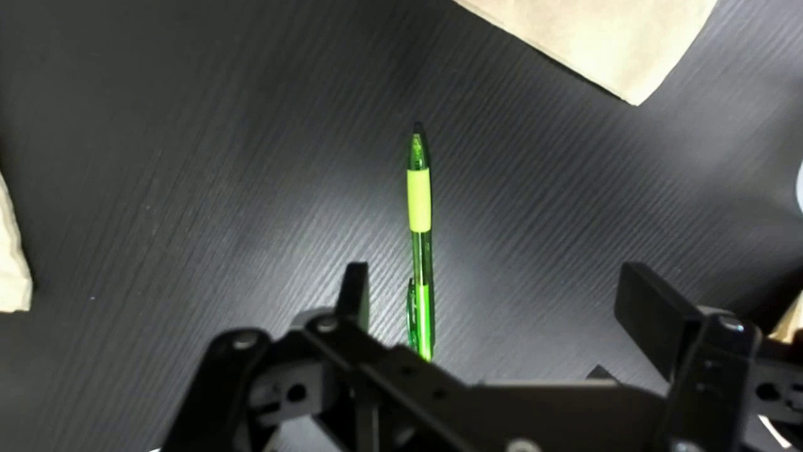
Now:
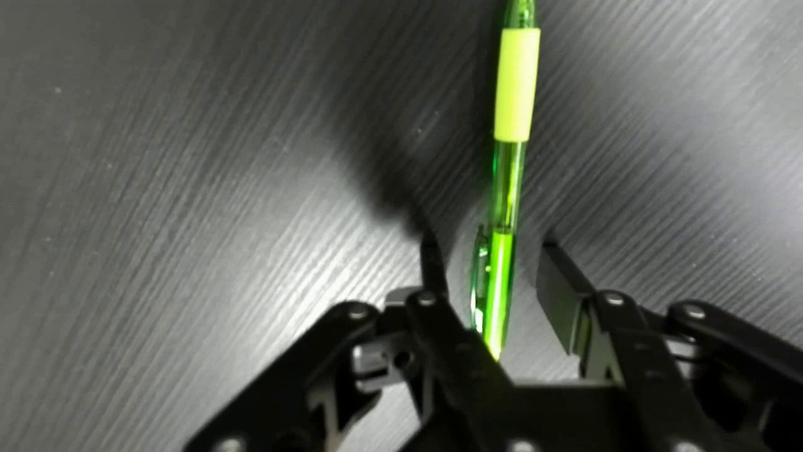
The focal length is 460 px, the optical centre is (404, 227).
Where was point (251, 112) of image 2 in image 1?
[262, 216]
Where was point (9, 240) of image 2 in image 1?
[115, 294]
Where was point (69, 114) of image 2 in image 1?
[154, 220]
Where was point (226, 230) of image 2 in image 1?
[249, 285]
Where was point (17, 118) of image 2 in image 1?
[123, 224]
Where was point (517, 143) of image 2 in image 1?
[423, 233]
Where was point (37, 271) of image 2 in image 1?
[131, 313]
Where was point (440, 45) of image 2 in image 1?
[373, 176]
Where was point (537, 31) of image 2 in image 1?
[427, 171]
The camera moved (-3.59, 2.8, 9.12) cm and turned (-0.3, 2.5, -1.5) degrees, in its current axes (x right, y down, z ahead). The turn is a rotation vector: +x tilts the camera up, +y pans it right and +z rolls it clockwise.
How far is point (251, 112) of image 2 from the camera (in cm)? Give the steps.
Same point in image 1: (262, 216)
Lens distortion: small
With the camera's turn undone = (262, 216) rotated by (0.3, -2.5, 1.5) degrees = (240, 209)
Disparity in y = 209 - 112 = 97 px
Pixels from centre = 209 - 227 = -18 px
Depth = (focal length * move down - pixels from centre * move ahead) / disparity = (460 * 2.8 - (-18) * 9.12) / 97 = (1288 - (-164.16)) / 97 = 1452.16 / 97 = 15.0 cm
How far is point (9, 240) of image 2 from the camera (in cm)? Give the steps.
Same point in image 1: (115, 294)
Lens distortion: small
With the camera's turn undone = (115, 294) rotated by (0.3, -2.5, 1.5) degrees = (85, 285)
Disparity in x = 85 - 9 = 76 px
Pixels from centre = 85 - 404 = -319 px
Depth = (focal length * move right - pixels from centre * move ahead) / disparity = (460 * (-3.59) - (-319) * 9.12) / 76 = (-1651.4 - (-2909.28)) / 76 = 1257.88 / 76 = 16.6 cm
